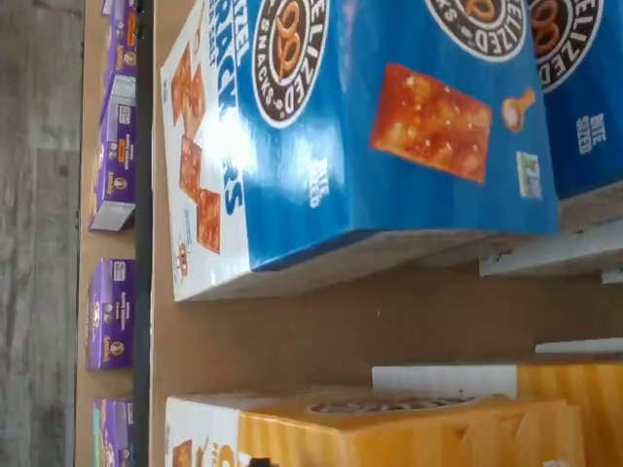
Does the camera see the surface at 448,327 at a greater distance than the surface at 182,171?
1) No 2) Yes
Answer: 2
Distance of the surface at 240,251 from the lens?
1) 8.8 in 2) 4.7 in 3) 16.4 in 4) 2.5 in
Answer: 1
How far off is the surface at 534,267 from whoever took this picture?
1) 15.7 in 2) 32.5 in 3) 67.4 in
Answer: 1
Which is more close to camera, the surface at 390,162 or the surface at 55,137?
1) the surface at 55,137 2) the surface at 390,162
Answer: 2
